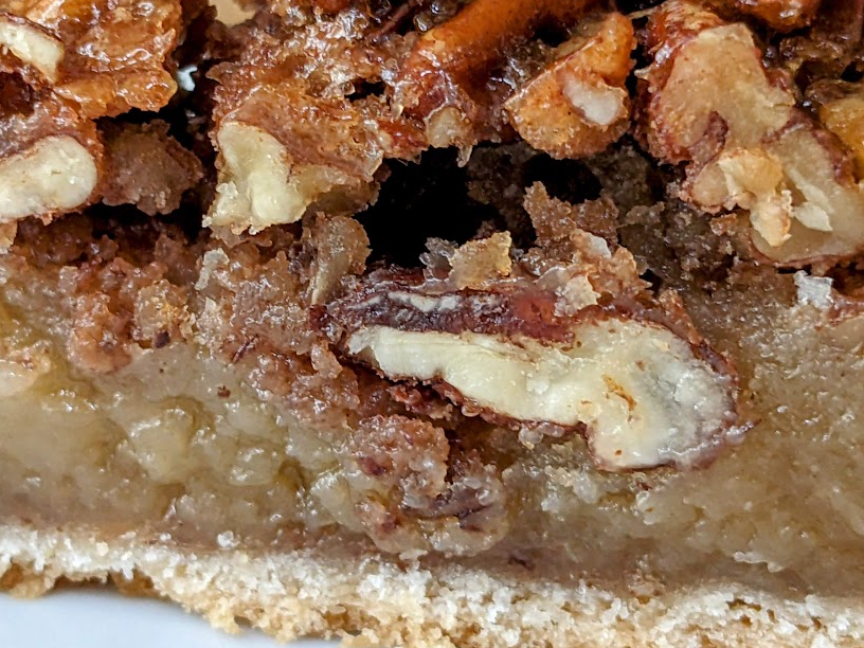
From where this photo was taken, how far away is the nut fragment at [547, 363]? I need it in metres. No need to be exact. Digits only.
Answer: 0.09
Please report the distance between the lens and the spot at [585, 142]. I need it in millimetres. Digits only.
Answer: 91
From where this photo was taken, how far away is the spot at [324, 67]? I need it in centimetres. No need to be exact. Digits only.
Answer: 9
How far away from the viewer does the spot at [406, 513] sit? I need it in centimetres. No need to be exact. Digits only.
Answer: 10
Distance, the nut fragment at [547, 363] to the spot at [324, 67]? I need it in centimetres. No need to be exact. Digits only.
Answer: 2
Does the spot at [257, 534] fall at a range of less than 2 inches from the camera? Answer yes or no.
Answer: No.
